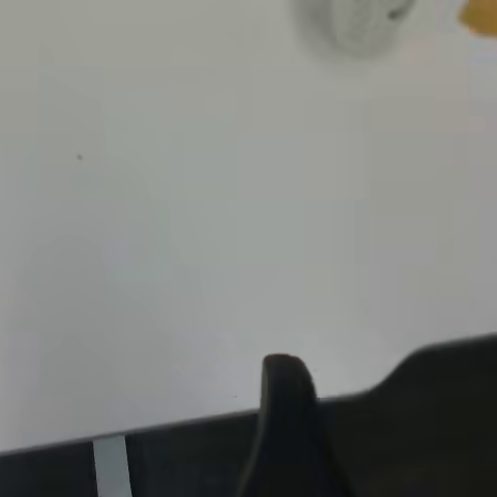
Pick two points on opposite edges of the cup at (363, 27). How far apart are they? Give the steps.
Real size ≈ 6.0 cm
Opposite edges: (330, 27), (399, 27)
Size in the image = 399 − 330 = 69 px
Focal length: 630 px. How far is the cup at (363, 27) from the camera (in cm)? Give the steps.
Distance from the camera = focal length × real size / size in the image = 630 × 6.0 / 69 = 54.8 cm
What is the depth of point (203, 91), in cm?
57.8
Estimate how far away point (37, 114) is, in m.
0.58
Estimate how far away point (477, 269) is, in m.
0.50
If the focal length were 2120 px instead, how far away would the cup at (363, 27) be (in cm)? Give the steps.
Distance from the camera = focal length × real size / size in the image = 2120 × 6.0 / 69 = 184.3 cm
